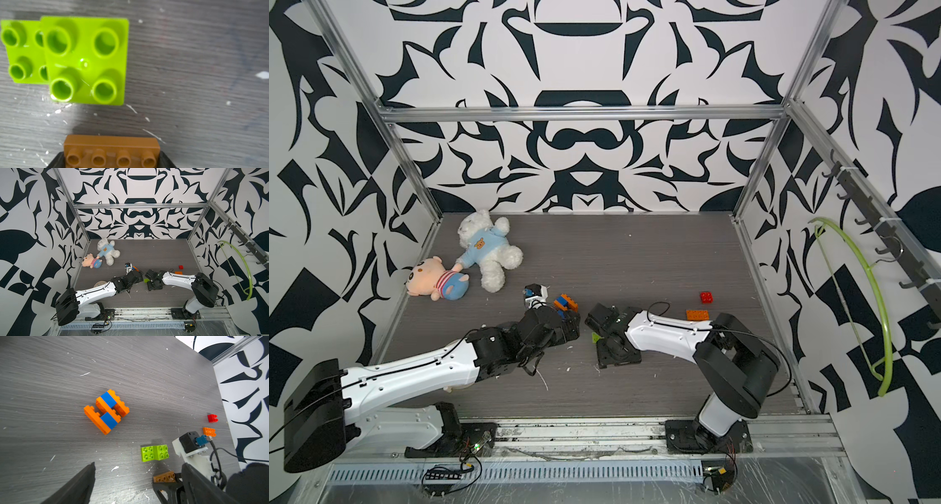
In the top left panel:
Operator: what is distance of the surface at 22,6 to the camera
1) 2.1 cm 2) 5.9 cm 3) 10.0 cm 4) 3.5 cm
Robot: 2
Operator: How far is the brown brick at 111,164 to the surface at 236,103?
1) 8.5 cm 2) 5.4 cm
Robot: 1
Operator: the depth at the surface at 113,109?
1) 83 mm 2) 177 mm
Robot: 1
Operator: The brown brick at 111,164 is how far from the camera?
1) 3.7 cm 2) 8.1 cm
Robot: 2
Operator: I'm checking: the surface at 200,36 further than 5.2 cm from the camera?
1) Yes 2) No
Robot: 1
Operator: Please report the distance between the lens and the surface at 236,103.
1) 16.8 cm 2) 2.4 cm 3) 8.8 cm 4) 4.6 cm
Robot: 3
